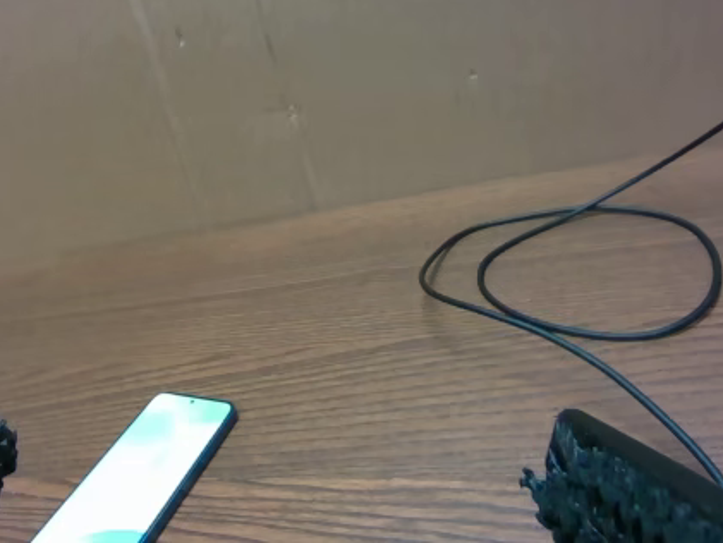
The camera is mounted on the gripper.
* **the phone side-to-side offset from the jaws:** 3.8 inches left
* **Hand cam up/down from the tool axis for the phone:** down
* **fingers to the phone forward along the tool axis:** 6.4 inches
